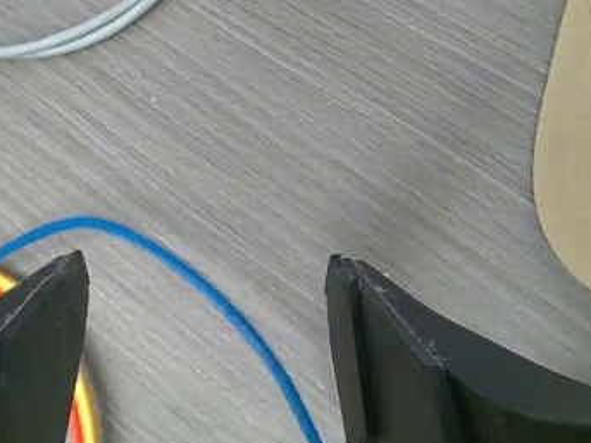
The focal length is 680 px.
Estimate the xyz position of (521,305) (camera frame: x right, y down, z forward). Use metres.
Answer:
(0.104, 0.039, 0.328)

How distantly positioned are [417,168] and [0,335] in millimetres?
268

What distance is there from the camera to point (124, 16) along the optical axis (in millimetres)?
365

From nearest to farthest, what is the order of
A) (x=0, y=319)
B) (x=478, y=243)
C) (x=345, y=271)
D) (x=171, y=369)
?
(x=0, y=319)
(x=345, y=271)
(x=478, y=243)
(x=171, y=369)

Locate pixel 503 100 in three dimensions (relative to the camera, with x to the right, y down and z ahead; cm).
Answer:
(9.9, -5.8, 33.2)

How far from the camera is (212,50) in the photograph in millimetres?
359

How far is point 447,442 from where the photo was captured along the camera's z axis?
0.08m

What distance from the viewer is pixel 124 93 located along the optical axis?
0.37 meters

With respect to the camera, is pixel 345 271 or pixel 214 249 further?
pixel 214 249

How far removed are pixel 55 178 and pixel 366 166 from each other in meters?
0.17

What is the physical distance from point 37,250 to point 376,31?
0.727 ft

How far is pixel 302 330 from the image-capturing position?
0.35 metres

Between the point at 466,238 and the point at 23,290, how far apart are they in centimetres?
25.2

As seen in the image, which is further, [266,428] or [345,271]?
[266,428]

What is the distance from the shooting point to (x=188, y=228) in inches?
14.10

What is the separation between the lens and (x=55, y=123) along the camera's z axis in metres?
0.37

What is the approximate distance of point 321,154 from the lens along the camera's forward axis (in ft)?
1.14

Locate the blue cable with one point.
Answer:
(252,331)
